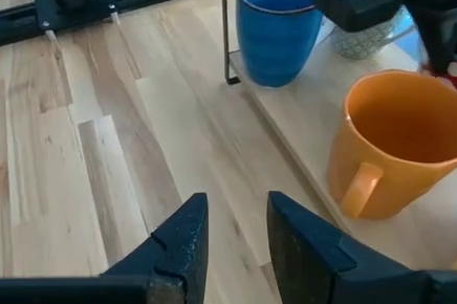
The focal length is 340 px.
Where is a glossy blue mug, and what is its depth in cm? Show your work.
Pixel: (280, 17)
Endpoints: (237, 26), (320, 26)
Apparent span = 320 - 237 = 83 px
Actual span ≈ 7.8 cm
Distance = focal length * actual span / apparent span = 340 * 7.8 / 83 = 32.0 cm
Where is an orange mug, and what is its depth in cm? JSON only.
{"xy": [408, 133], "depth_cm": 28.1}
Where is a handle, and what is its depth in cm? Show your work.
Pixel: (369, 174)
Endpoints: (346, 214), (373, 165)
Apparent span = sqrt((373 - 346)^2 + (214 - 165)^2) = 56 px
Actual span ≈ 3.6 cm
Distance = focal length * actual span / apparent span = 340 * 3.6 / 56 = 21.9 cm
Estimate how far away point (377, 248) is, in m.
0.273
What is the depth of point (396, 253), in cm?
27.0
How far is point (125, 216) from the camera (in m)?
0.353
